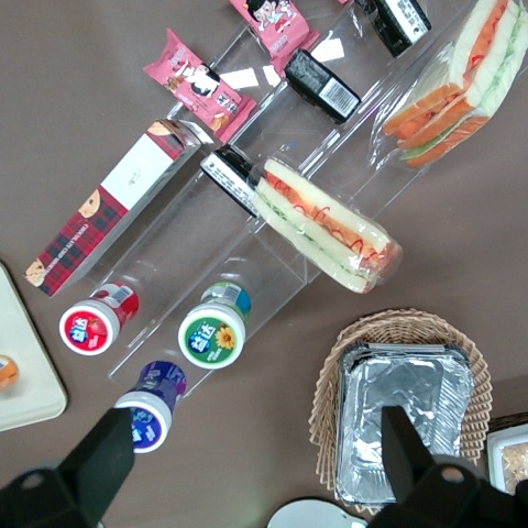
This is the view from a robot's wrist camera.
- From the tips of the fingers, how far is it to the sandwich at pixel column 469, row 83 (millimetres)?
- Approximately 250mm
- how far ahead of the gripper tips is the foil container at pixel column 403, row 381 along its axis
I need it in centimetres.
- Approximately 37.7cm
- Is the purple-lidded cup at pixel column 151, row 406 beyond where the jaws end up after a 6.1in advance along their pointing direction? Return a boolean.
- True
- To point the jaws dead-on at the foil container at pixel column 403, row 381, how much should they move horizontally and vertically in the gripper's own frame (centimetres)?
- Right 15.7cm and down 14.7cm
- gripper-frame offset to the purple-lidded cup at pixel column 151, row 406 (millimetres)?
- Left 118mm, down 108mm and forward 225mm
